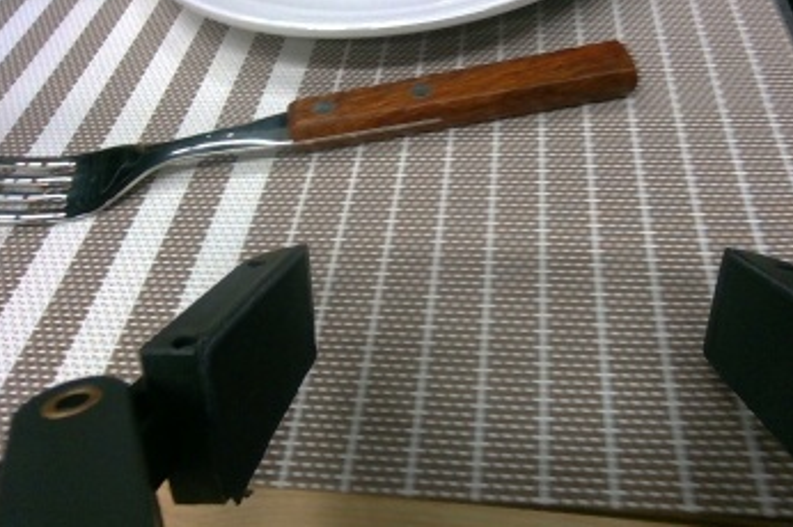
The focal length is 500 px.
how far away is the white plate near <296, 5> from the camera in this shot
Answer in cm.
~15.8 cm
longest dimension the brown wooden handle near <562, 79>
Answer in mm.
~98 mm
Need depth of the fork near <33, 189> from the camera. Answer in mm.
~143 mm
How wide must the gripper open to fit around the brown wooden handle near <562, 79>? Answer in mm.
~14 mm
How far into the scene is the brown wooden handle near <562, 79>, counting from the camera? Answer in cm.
~13.8 cm
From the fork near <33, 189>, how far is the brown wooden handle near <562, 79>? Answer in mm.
~155 mm
